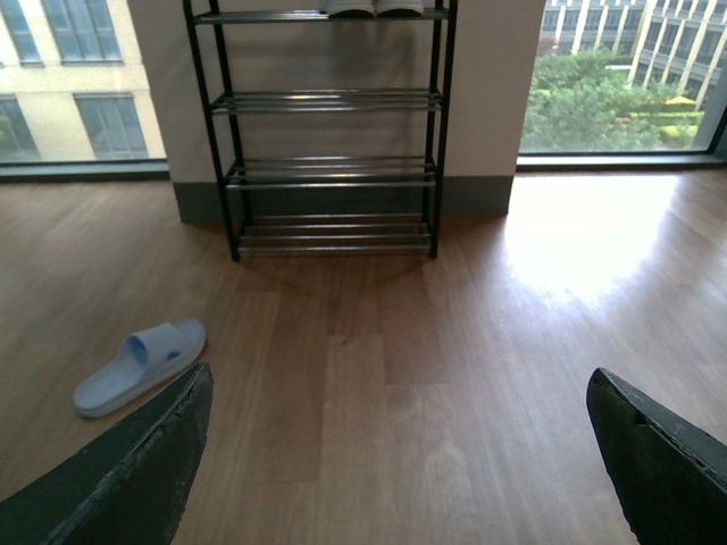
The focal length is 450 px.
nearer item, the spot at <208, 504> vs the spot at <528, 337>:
The spot at <208, 504>.
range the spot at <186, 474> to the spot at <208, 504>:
59 centimeters.
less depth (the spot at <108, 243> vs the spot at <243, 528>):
The spot at <243, 528>.
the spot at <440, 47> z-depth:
104 centimeters.
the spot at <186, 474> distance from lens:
9 centimeters.
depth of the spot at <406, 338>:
85 centimeters.
